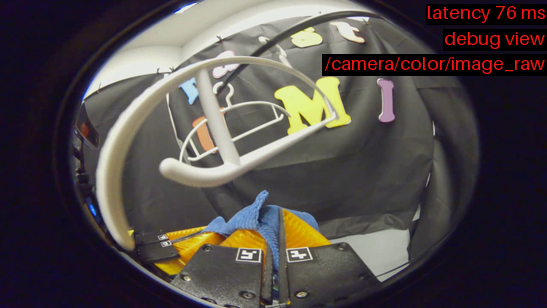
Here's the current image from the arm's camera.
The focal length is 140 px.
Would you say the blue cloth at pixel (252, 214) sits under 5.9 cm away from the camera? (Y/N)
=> N
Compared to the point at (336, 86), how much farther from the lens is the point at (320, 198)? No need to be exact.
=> 28 cm
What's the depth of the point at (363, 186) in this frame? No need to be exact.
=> 75 cm
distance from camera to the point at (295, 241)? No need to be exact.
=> 8 cm
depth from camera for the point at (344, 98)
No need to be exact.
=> 60 cm
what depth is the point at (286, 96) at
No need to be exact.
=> 67 cm
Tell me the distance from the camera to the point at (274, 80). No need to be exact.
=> 65 cm
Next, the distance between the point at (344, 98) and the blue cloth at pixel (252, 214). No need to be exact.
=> 75 cm
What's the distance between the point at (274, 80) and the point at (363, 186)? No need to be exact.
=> 94 cm
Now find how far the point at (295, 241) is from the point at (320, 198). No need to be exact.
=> 87 cm
